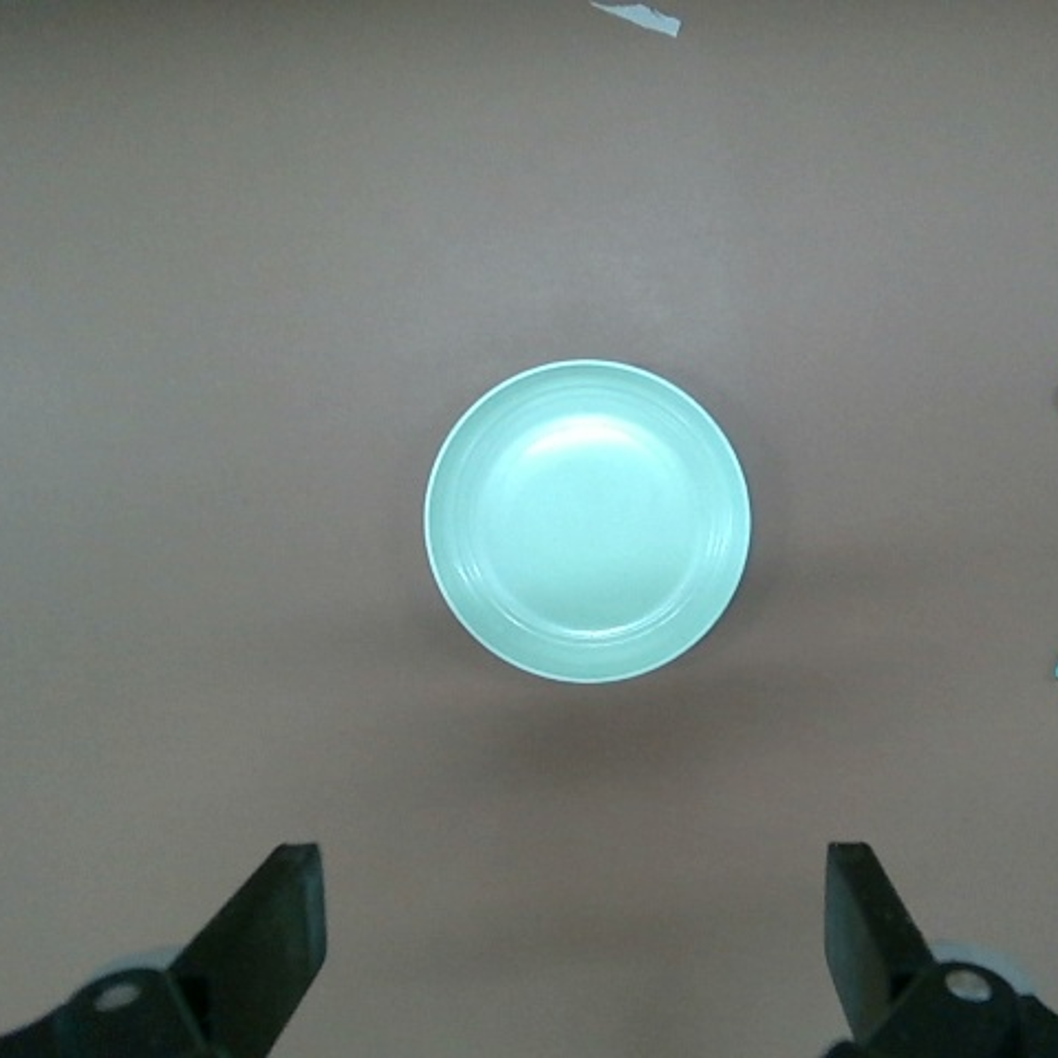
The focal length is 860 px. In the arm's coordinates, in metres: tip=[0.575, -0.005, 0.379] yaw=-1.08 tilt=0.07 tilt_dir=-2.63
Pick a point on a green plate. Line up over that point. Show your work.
Green plate: pixel (587, 512)
Going straight down, the gripper lands at: (613, 542)
Offset right in the picture: about -0.016 m
Offset up in the picture: about 0.019 m
Picture right, in the arm's axes = (cos(yaw), sin(yaw)) = (cos(-1.08), sin(-1.08)) = (0.471, -0.882)
Picture up, in the arm's axes = (-sin(yaw), cos(yaw)) = (0.882, 0.471)
Move = offset right * picture right + offset up * picture up = -0.016 * (0.471, -0.882) + 0.019 * (0.882, 0.471) = (0.009, 0.023) m
Goal = tip + move = (0.575, -0.005) + (0.009, 0.023) = (0.584, 0.018) m
Distance to move = sqrt(0.009^2 + 0.023^2) = 0.025 m
Lined up before moving (within 0.02 m)? 0.025 >= 0.02, so no
